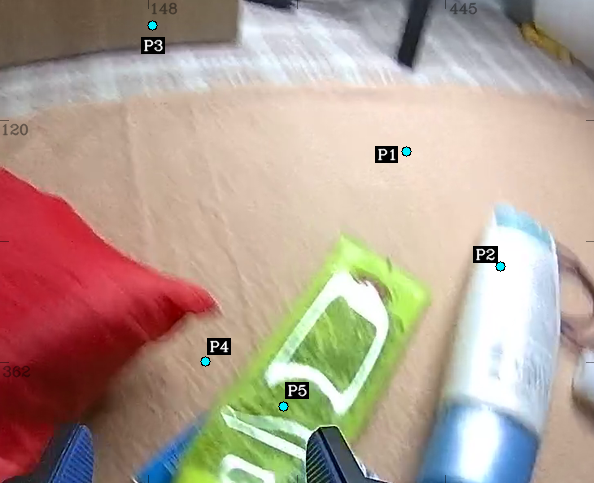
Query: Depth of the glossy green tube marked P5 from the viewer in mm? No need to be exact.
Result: Roughly 160 millimetres
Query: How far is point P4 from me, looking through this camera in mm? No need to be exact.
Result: Roughly 179 millimetres
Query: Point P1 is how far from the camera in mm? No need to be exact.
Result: Roughly 273 millimetres
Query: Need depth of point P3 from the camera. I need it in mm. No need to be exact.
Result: Roughly 271 millimetres
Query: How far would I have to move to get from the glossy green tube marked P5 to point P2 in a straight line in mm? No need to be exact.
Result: Roughly 114 millimetres
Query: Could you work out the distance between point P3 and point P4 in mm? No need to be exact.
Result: Roughly 202 millimetres
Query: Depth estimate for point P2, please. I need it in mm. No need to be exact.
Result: Roughly 208 millimetres
